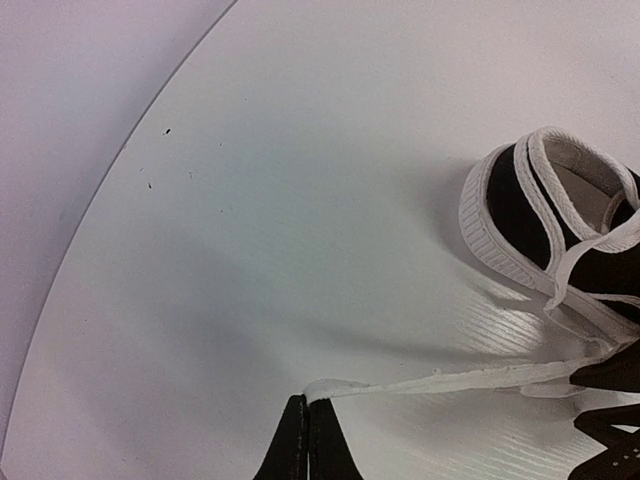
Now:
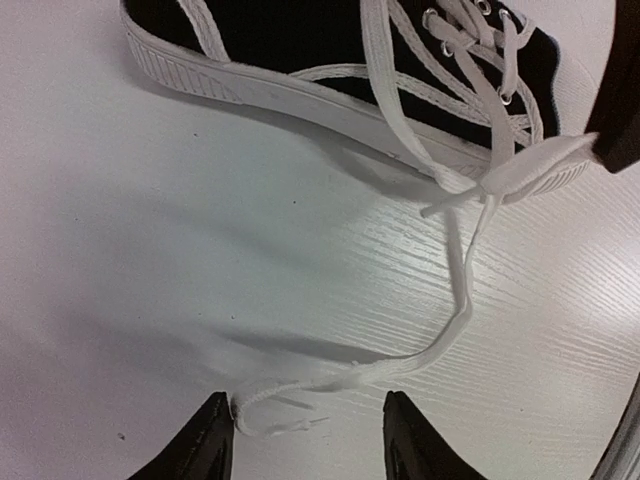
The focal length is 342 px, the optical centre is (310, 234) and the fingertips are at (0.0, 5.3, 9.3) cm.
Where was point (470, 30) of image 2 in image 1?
out of view
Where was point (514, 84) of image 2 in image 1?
out of view
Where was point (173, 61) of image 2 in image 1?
[513, 261]
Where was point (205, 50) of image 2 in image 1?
[547, 269]
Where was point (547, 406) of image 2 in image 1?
out of view
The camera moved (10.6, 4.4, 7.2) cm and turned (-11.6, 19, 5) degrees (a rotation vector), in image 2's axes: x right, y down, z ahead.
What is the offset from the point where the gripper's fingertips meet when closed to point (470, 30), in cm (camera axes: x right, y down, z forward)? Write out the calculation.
Same point in image 1: out of view, so can't triangulate
Depth by eye ≈ 10.8 cm
Right of the camera ≈ 6.3 cm
Down from the camera ≈ -8.0 cm
From the fingertips = (right, down, depth) - fingertips = (6.3, -8.0, 10.8) - (0.0, 5.3, 9.3) = (6.3, -13.3, 1.5) cm
Is that point where the fingertips would close? no
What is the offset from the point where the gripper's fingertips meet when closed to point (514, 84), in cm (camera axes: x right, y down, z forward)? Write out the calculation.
Same point in image 1: out of view, so can't triangulate
Depth by eye ≈ 11.4 cm
Right of the camera ≈ 8.4 cm
Down from the camera ≈ -6.2 cm
From the fingertips = (right, down, depth) - fingertips = (8.4, -6.2, 11.4) - (0.0, 5.3, 9.3) = (8.4, -11.5, 2.1) cm
Is that point where the fingertips would close? no
